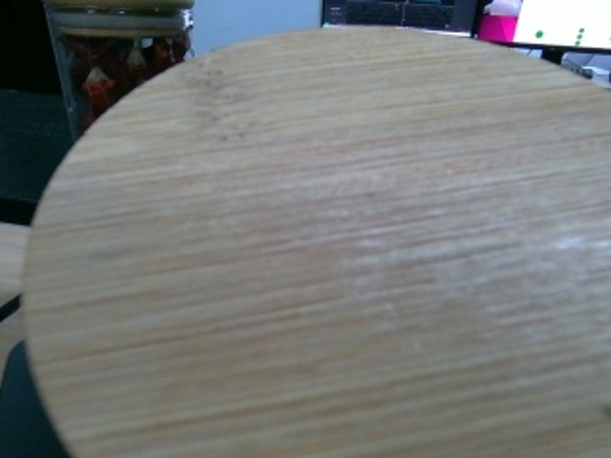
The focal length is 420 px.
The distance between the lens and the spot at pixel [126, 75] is 0.17 metres.
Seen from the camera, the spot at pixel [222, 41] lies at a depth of 1.77 metres.
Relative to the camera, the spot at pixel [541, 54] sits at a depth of 1.59 metres.
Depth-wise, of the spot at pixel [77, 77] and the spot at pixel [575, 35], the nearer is the spot at pixel [77, 77].
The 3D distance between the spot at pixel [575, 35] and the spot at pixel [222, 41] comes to 1.36 metres.
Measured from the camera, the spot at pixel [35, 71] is 1.33 metres away.
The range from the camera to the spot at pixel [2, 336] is 0.33 metres.
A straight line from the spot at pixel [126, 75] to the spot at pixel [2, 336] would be 0.28 metres long.
